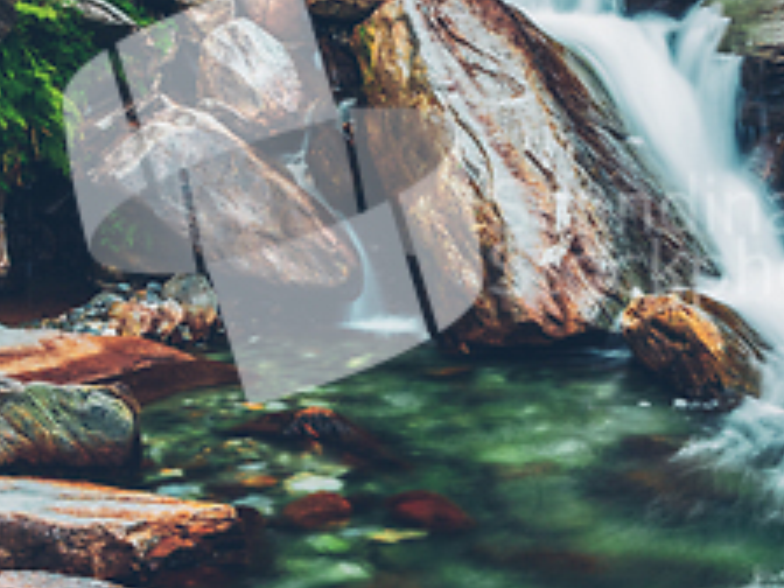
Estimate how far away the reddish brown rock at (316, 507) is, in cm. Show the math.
Endpoints: (284, 520), (347, 500)
Physical size: about 36.0 cm
Size in the image = sqrt((347 - 284)^2 + (520 - 500)^2) = 66 px
Focal length: about 880 px
Depth = focal length * physical size / size in the image = 880 * 36.0 / 66 = 480.0 cm
